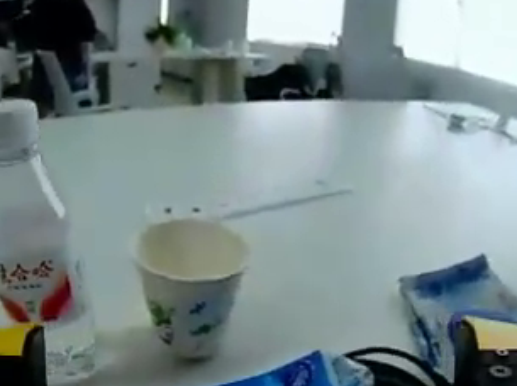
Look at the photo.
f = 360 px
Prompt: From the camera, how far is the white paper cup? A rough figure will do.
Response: That's 25 cm.

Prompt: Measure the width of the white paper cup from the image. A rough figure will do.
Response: My estimate is 6 cm.

